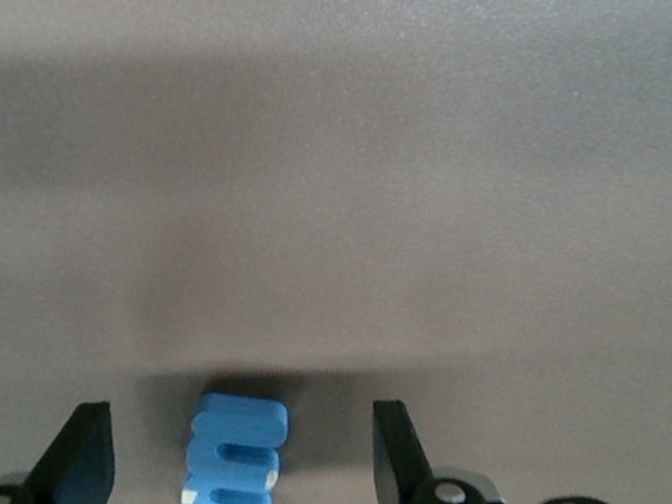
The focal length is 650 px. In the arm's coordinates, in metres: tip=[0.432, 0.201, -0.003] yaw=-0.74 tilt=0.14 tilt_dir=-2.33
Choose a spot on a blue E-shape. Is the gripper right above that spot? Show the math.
Blue E-shape: pixel (233, 464)
Spot straight below the gripper: (241, 429)
Error right in the image ≈ -0.002 m
Error up in the image ≈ -0.003 m
Image right, in the arm's axes = (cos(yaw), sin(yaw)) = (cos(-0.74), sin(-0.74)) = (0.738, -0.674)
Image up, in the arm's axes = (-sin(yaw), cos(yaw)) = (0.674, 0.738)
Move = error right × image right + error up × image up = -0.002 × (0.738, -0.674) + (-0.003) × (0.674, 0.738) = (-0.003, -0.001) m
Target = tip + move = (0.432, 0.201) + (-0.003, -0.001) = (0.429, 0.200) m
Length of the move = √((-0.003)² + (-0.001)²) = 0.003 m
Lined up (within 0.02 m)? 0.003 < 0.02, so yes
